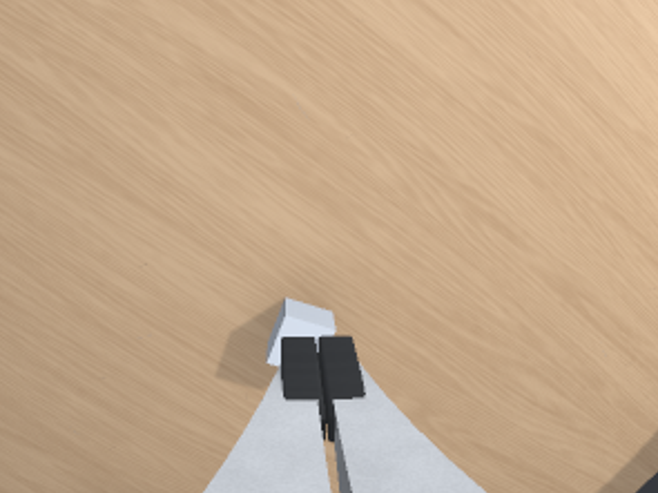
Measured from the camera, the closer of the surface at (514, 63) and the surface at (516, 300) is the surface at (514, 63).
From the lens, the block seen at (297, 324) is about 303 millimeters away.
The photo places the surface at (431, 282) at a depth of 326 millimeters.
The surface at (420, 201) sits 307 millimeters from the camera.
